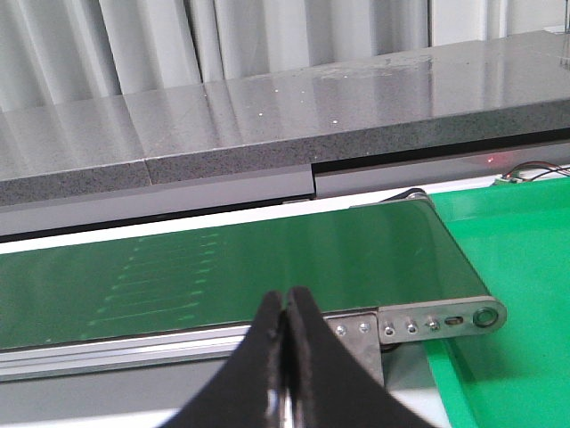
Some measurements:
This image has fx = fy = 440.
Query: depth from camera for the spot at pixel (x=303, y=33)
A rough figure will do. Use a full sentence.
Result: In this image, the depth of the spot at pixel (x=303, y=33) is roughly 43 inches.
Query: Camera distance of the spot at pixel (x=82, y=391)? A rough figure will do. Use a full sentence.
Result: The estimated depth of the spot at pixel (x=82, y=391) from the camera is 14 inches.
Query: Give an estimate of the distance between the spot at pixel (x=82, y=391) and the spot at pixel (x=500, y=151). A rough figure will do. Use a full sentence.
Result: The real-world distance between the spot at pixel (x=82, y=391) and the spot at pixel (x=500, y=151) is approximately 22 inches.
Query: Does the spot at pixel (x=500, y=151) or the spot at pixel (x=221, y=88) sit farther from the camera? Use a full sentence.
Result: In terms of distance to the camera, between the spot at pixel (x=500, y=151) and the spot at pixel (x=221, y=88) the larger belongs to the spot at pixel (x=221, y=88).
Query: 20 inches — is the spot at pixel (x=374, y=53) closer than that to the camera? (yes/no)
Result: no
